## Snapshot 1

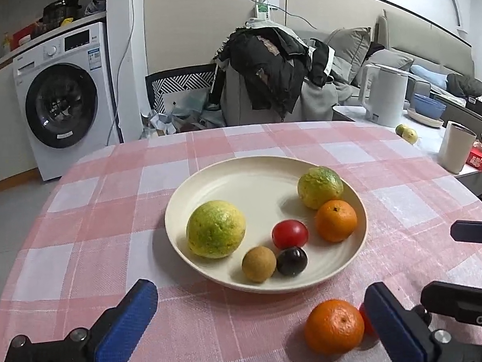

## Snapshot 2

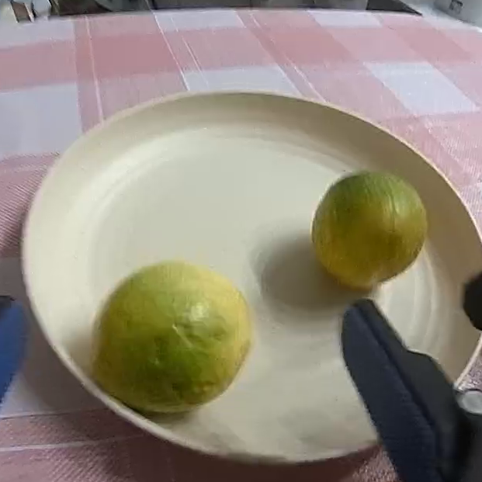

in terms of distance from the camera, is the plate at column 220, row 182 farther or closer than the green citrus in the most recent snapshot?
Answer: farther
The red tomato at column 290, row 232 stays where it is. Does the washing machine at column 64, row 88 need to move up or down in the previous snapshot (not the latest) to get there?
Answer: down
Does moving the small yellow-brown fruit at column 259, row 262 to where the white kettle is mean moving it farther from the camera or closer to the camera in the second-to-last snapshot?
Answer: farther
